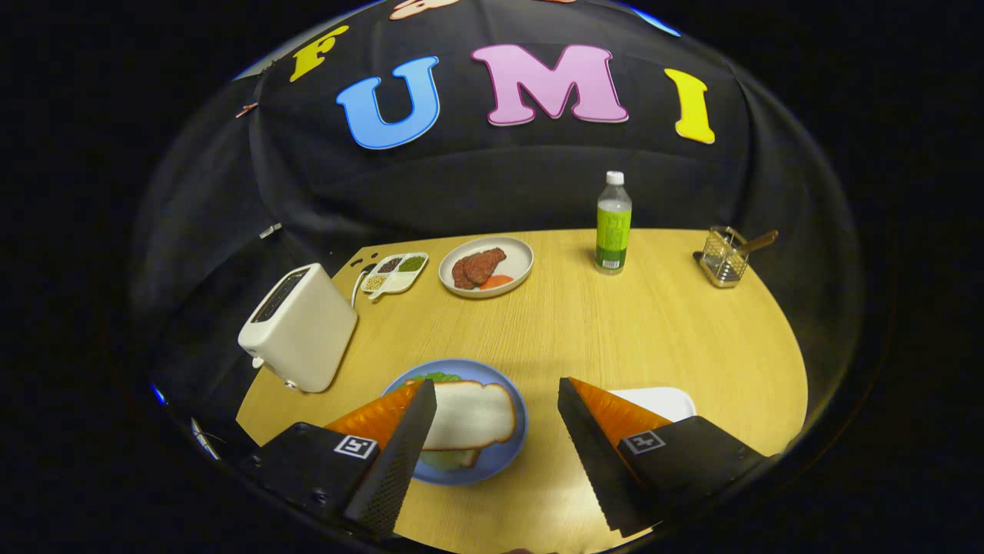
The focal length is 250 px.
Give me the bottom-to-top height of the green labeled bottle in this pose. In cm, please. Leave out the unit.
20.6
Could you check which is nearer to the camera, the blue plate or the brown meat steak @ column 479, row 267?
blue plate
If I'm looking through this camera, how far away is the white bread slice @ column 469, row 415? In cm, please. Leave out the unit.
26.0
